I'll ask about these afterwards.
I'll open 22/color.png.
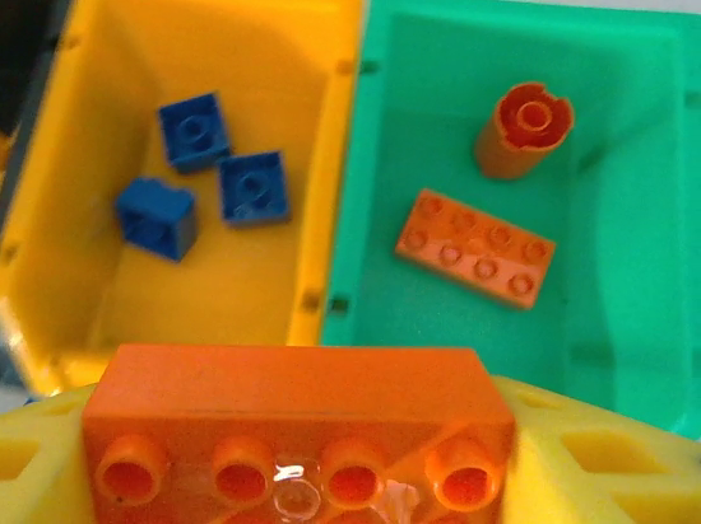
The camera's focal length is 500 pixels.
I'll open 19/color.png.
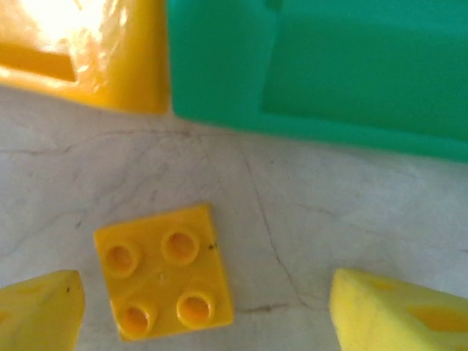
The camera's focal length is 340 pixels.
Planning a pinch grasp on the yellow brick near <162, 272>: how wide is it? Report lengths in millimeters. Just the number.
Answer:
31
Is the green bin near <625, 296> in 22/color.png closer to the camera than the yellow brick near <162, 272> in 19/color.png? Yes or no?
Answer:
no
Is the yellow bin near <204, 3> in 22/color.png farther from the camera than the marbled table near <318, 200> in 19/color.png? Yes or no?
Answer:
yes
